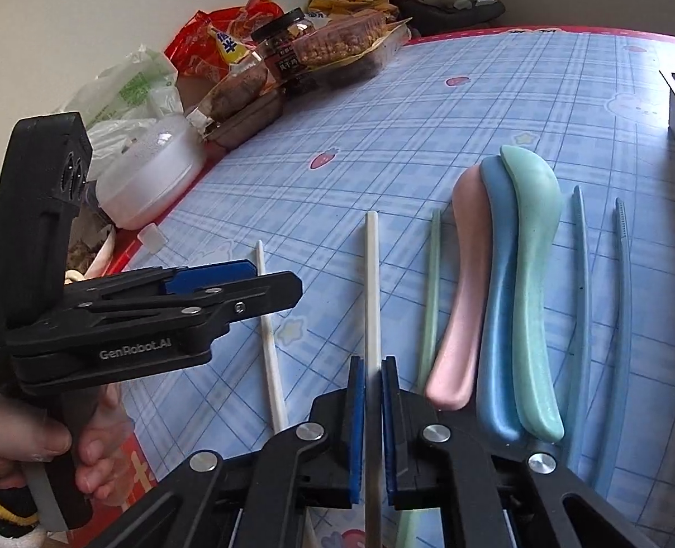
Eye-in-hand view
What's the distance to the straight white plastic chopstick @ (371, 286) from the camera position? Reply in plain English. The depth of the straight white plastic chopstick @ (371, 286) is 16.3 cm.
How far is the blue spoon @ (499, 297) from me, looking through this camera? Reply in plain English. Seen from the camera, the blue spoon @ (499, 297) lies at a depth of 12.1 cm.
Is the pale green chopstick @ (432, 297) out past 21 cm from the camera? nope
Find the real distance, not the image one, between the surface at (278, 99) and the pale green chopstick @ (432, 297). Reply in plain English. The segment joining the surface at (278, 99) and the pale green chopstick @ (432, 297) has a length of 41.8 cm.
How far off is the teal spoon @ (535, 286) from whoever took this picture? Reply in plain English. The camera's distance to the teal spoon @ (535, 286) comes out to 11.6 cm.
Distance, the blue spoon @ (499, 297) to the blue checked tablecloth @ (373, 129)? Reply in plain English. A straight line from the blue spoon @ (499, 297) to the blue checked tablecloth @ (373, 129) would be 22.3 cm long.
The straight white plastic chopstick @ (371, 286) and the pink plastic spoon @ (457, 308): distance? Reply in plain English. The direct distance between the straight white plastic chopstick @ (371, 286) and the pink plastic spoon @ (457, 308) works out to 4.4 cm.
